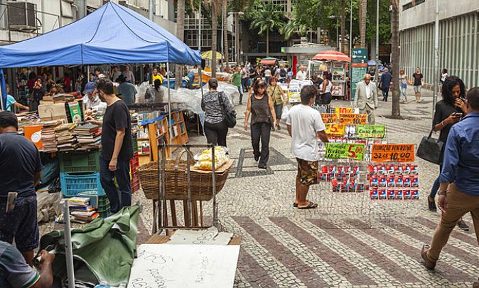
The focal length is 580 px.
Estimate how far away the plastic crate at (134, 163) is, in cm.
998.0
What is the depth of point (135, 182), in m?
9.680
